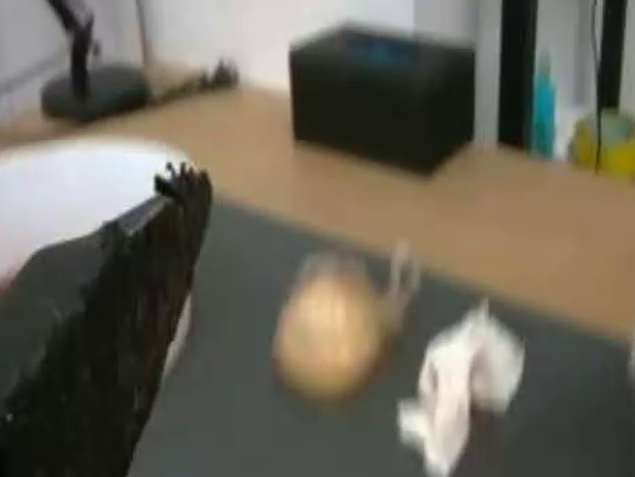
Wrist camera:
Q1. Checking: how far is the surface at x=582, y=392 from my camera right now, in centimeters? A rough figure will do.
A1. Roughly 48 centimeters.

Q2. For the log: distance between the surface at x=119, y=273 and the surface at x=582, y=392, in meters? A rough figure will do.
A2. Roughly 0.45 meters.

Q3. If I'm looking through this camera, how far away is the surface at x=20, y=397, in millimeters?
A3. Roughly 81 millimeters.

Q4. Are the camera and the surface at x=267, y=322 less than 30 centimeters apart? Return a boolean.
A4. False

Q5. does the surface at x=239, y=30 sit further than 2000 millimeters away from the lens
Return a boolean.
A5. False

